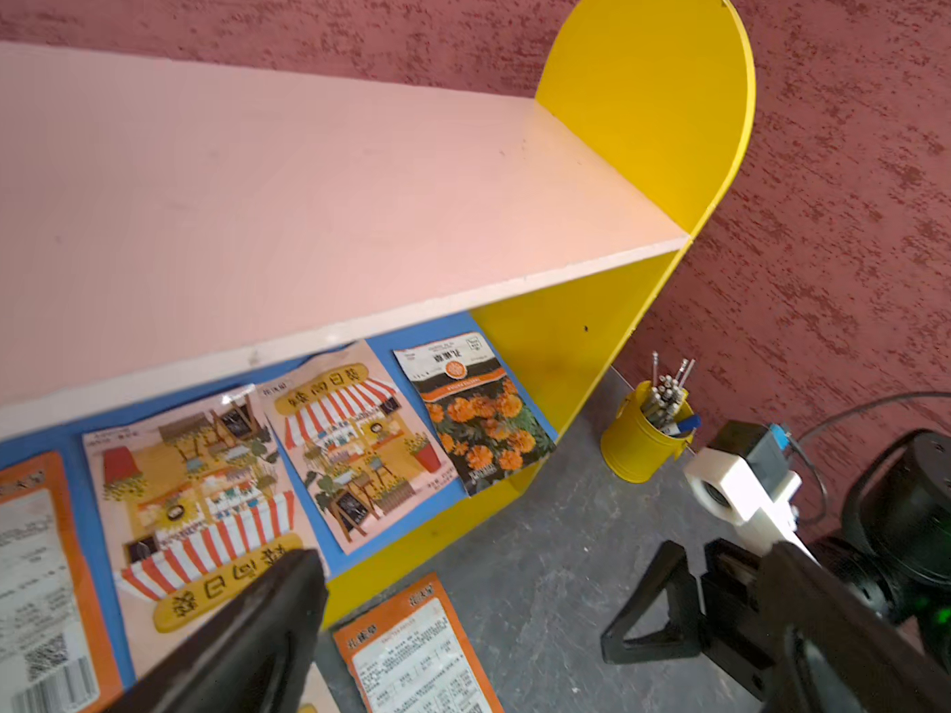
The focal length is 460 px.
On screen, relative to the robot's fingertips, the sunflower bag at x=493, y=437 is higher.
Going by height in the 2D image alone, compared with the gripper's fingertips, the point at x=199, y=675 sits lower.
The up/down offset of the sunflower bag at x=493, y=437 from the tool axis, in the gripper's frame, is 23.6 centimetres down.
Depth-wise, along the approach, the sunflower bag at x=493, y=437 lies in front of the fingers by 30.3 centimetres.
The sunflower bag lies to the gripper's left.
